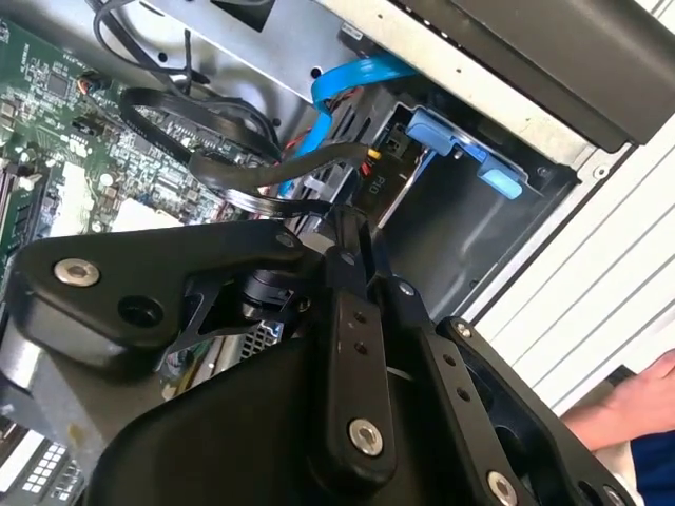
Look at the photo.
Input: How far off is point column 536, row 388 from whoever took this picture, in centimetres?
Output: 42.8
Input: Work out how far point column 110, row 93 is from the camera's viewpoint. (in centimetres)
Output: 26.7
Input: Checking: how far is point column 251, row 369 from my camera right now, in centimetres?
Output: 7.8
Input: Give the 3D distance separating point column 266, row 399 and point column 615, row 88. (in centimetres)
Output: 13.4
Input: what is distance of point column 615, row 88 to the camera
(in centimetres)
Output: 12.6
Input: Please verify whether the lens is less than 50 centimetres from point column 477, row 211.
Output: Yes
